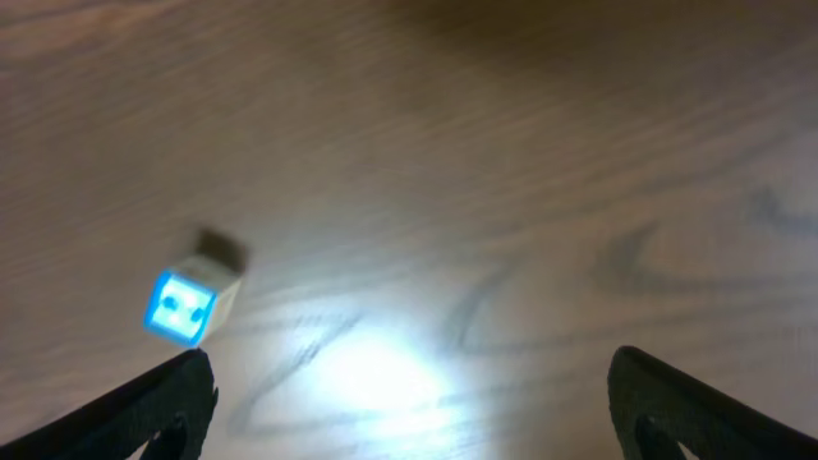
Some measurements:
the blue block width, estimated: 3.0 cm
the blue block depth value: 19.8 cm
